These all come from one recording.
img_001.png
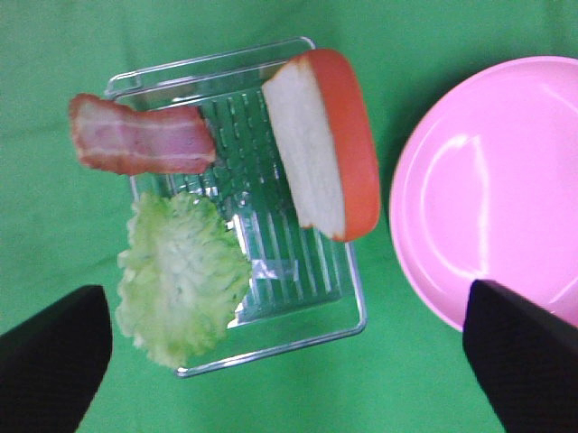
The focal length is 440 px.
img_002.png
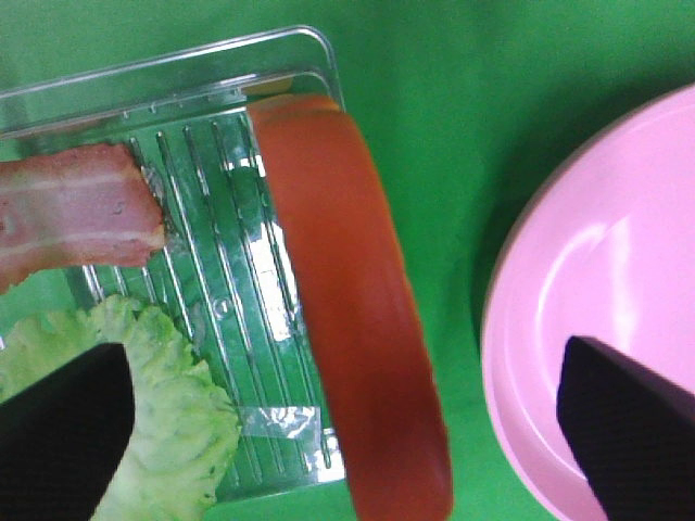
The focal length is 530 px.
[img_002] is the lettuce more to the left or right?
left

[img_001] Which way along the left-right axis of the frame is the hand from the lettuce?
right

